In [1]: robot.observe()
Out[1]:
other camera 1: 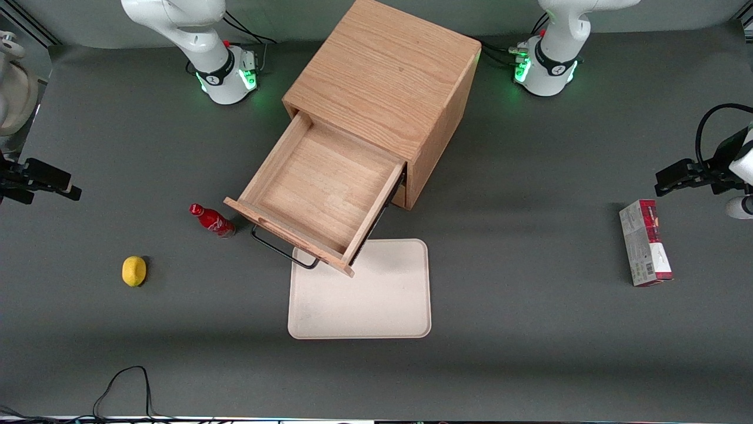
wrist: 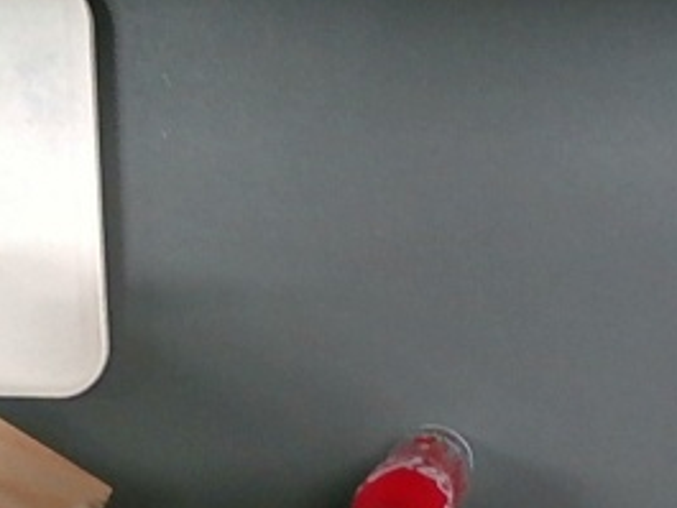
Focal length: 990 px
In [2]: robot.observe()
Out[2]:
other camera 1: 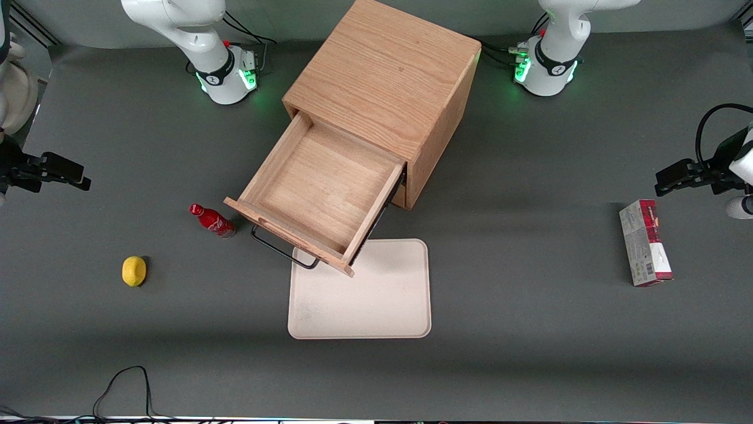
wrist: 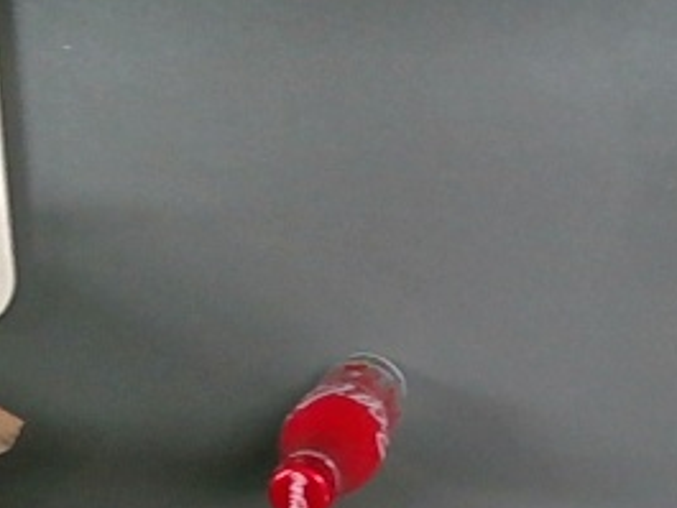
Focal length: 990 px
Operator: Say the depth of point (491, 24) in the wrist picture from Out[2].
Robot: 57.7 centimeters
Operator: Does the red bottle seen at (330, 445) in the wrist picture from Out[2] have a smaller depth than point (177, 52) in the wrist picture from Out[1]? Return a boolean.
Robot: true
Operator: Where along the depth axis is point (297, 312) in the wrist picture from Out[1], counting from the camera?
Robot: 63.6 centimeters
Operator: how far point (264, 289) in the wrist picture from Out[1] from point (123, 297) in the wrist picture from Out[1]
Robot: 9.3 centimeters
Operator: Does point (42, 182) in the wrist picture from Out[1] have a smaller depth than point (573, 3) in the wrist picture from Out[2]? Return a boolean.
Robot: false
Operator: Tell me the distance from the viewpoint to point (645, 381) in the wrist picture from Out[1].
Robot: 58.4 centimeters
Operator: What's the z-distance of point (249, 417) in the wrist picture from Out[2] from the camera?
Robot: 62.4 centimeters
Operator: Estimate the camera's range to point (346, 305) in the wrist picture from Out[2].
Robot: 60.7 centimeters
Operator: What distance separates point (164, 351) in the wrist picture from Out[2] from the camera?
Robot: 62.9 centimeters
